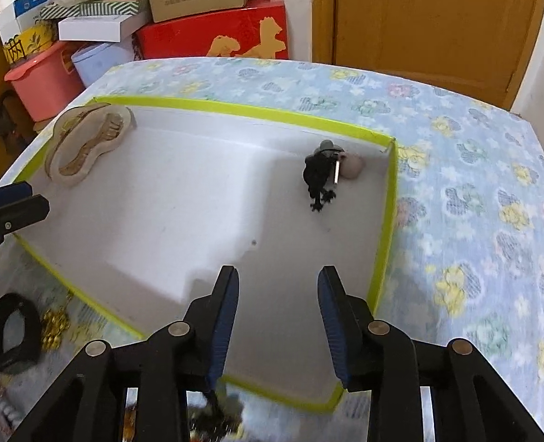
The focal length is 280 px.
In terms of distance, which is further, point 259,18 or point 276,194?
point 259,18

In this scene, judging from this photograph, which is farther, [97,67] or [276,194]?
[97,67]

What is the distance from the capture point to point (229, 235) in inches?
6.37

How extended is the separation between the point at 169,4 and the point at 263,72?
521 mm

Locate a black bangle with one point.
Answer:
[14, 332]

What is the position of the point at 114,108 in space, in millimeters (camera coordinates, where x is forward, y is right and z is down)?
(208, -140, -97)

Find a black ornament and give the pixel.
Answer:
[319, 173]

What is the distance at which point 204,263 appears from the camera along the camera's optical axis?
0.153 m

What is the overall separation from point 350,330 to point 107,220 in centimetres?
17.3

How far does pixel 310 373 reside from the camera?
117 mm

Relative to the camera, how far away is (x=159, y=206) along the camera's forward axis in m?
0.178

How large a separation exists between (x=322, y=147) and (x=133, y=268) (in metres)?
0.139

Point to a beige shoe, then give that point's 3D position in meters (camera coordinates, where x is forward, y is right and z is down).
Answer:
(89, 148), at (0.201, -0.157, -0.059)

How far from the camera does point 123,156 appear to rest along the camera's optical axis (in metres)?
0.213

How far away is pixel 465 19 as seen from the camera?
58.6 centimetres

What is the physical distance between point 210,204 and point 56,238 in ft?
0.418

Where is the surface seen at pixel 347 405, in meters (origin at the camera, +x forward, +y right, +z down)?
(0.107, 0.034, 0.086)

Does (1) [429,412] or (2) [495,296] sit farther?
(2) [495,296]

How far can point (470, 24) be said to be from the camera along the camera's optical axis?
1.961 ft

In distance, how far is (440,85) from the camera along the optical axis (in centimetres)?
82.9
